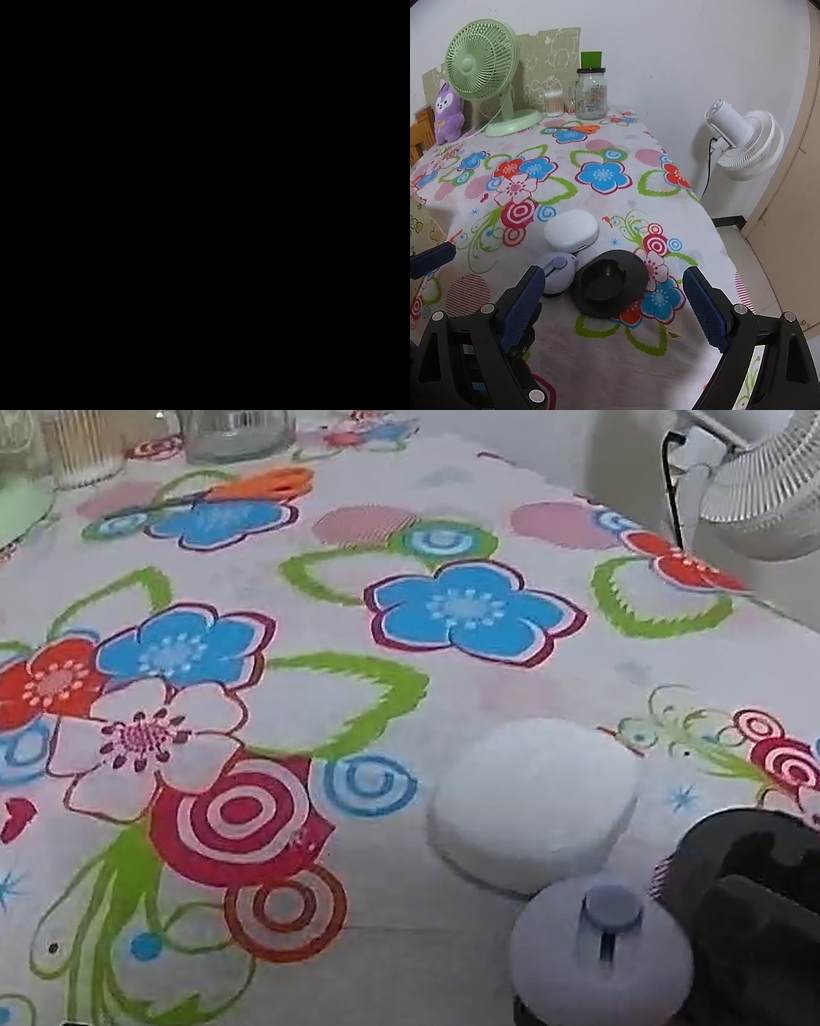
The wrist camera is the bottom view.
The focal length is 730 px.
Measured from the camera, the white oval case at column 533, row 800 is 17 cm away.
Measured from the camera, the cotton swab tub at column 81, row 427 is 43 cm away.
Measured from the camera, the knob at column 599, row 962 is 14 cm away.
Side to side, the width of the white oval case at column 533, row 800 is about 5 cm.
